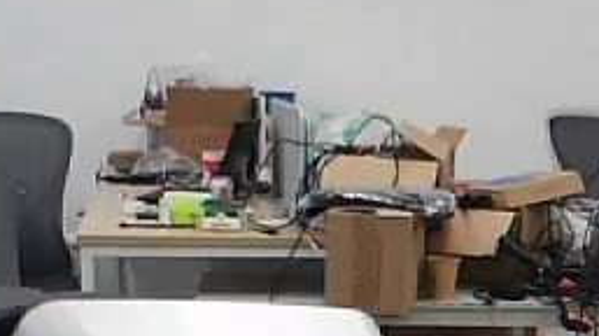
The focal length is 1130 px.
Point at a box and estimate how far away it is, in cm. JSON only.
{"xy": [376, 246], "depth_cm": 210.0}
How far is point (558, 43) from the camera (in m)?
3.717
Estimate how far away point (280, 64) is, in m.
3.558
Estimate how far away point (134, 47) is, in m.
3.463
